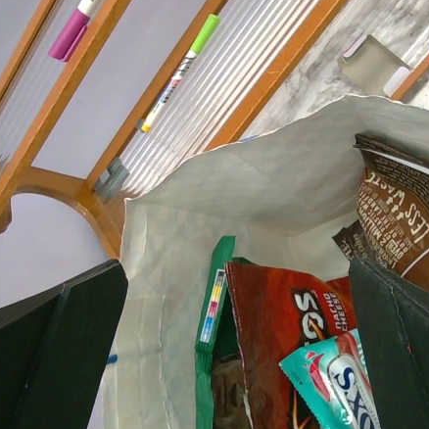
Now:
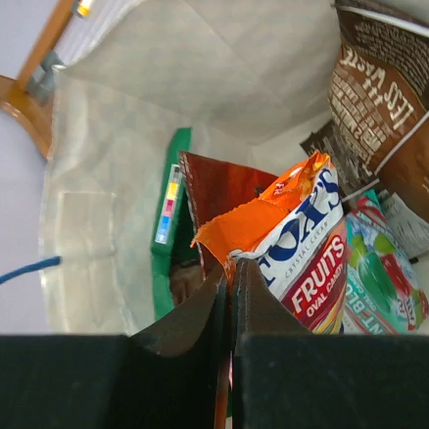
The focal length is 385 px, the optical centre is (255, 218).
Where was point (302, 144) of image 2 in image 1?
[334, 237]
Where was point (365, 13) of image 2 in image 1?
[383, 154]
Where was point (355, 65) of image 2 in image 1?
[378, 184]
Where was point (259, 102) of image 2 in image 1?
[293, 208]
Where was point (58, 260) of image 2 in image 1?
[115, 358]
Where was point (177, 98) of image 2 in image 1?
[222, 209]
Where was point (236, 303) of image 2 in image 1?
on the gripper
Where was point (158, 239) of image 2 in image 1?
[202, 338]
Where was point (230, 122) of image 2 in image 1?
[267, 222]
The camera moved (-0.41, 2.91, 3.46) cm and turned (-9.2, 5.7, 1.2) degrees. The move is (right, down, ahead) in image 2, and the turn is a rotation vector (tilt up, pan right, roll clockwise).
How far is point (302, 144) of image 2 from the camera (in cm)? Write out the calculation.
Same point in image 1: (334, 237)
Lens distortion: small
Without the rotation = (334, 237) rotated by (9.2, -5.7, -1.2) degrees = (295, 174)
Parallax in y = 174 - 144 = 30 px
Pixels from centre = 174 - 218 = -44 px
Depth = (focal length × move down - pixels from centre × move ahead) / parallax = (385 × 2.91 - (-44) × 3.46) / 30 = (1120.35 - (-152.24)) / 30 = 1272.59 / 30 = 42.4 cm
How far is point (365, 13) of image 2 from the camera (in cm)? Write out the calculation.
Same point in image 1: (383, 154)
Lens distortion: small
Without the rotation = (383, 154) rotated by (9.2, -5.7, -1.2) degrees = (344, 89)
Parallax in y = 89 - 13 = 76 px
Pixels from centre = 89 - 218 = -129 px
Depth = (focal length × move down - pixels from centre × move ahead) / parallax = (385 × 2.91 - (-129) × 3.46) / 76 = (1120.35 - (-446.34)) / 76 = 1566.69 / 76 = 20.6 cm
